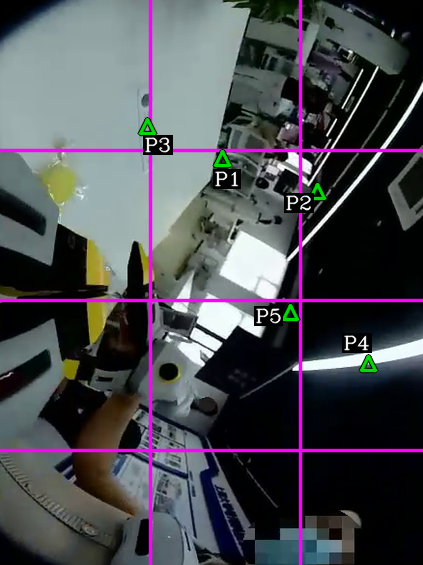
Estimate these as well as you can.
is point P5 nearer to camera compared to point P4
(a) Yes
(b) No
b
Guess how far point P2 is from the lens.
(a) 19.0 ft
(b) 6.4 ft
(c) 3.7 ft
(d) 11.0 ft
a
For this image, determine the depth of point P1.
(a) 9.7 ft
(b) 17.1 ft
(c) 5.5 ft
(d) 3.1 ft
a
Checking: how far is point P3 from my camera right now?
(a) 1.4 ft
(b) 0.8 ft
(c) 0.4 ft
a
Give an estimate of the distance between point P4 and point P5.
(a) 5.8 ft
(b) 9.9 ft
b
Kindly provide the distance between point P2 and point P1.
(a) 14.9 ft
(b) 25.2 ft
a
